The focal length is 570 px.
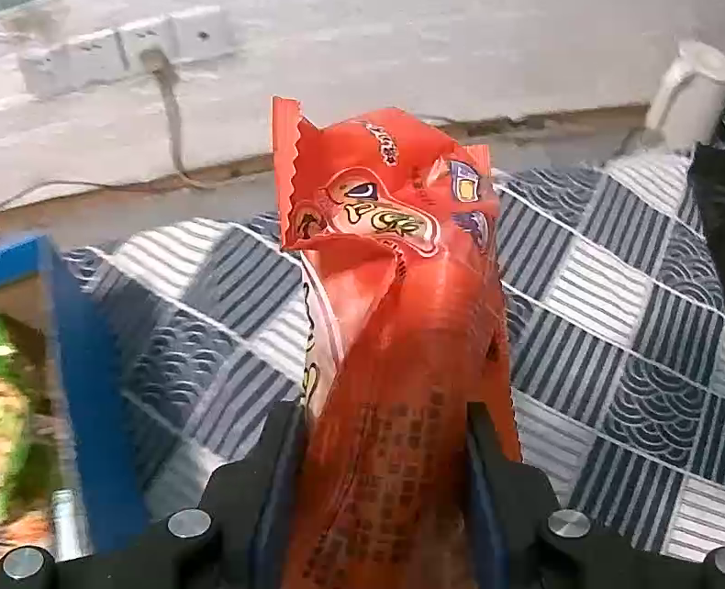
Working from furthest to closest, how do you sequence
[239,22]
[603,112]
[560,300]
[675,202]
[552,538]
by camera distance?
[603,112] → [239,22] → [675,202] → [560,300] → [552,538]

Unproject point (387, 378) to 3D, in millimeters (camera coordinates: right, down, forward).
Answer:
(5, 16, 106)

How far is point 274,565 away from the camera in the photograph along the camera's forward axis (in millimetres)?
81

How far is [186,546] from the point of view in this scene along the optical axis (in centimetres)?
7.1

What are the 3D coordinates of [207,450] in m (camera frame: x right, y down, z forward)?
(-0.093, 0.094, 0.321)

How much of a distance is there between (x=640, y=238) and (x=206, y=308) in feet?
1.13

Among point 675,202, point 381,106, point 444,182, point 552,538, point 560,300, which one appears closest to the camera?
point 552,538

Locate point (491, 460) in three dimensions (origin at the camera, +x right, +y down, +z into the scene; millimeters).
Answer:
(23, 29, 95)

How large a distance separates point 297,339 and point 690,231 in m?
0.34

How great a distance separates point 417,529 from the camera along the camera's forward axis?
0.10 m

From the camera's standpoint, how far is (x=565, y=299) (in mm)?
399

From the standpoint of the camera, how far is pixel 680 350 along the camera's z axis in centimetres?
37.5

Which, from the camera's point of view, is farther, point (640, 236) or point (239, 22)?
point (239, 22)

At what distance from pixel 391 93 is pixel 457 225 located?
0.86 meters

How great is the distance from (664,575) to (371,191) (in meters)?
0.10

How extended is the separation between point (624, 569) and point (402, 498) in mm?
48

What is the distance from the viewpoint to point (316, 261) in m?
0.11

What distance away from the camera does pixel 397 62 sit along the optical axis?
34.23 inches

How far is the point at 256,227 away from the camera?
1.335 ft

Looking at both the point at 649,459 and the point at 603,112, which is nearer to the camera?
the point at 649,459

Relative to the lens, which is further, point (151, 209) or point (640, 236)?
point (151, 209)

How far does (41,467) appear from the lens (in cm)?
24.9

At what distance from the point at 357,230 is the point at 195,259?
0.31m
